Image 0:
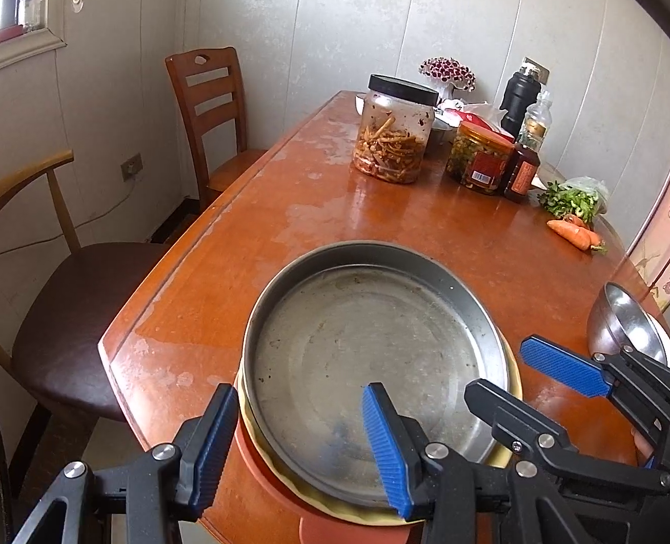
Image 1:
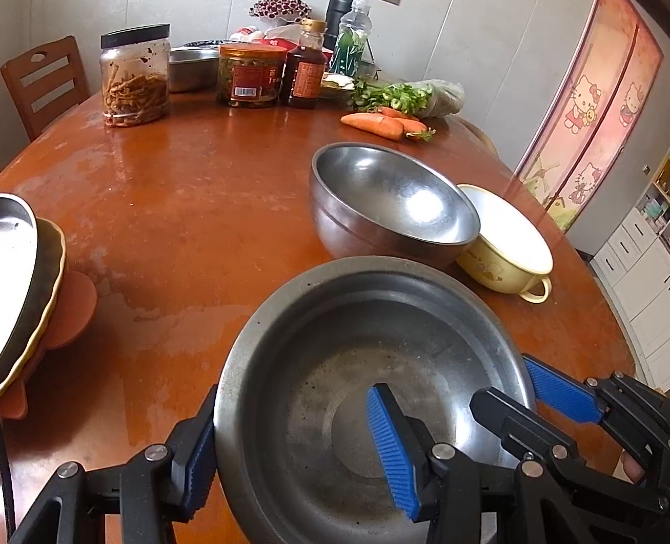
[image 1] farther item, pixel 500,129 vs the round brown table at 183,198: pixel 500,129
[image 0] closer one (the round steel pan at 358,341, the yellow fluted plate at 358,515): the yellow fluted plate
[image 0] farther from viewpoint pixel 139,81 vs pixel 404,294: pixel 139,81
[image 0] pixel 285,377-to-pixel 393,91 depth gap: 202 mm
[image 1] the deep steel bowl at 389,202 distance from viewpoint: 234 mm
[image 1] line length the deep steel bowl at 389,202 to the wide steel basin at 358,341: 123 mm
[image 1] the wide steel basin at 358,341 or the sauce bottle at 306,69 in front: the wide steel basin
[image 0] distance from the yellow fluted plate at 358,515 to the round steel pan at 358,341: 87 mm
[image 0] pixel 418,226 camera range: 340 mm
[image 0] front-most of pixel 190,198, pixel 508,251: pixel 508,251
